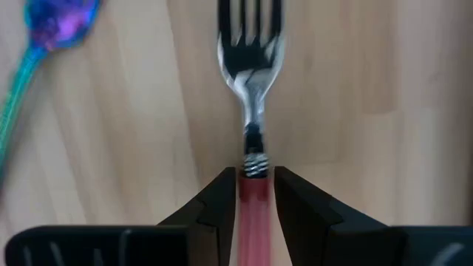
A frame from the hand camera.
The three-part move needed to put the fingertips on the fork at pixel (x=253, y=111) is 0.003 m to the left, 0.030 m up and 0.001 m back.
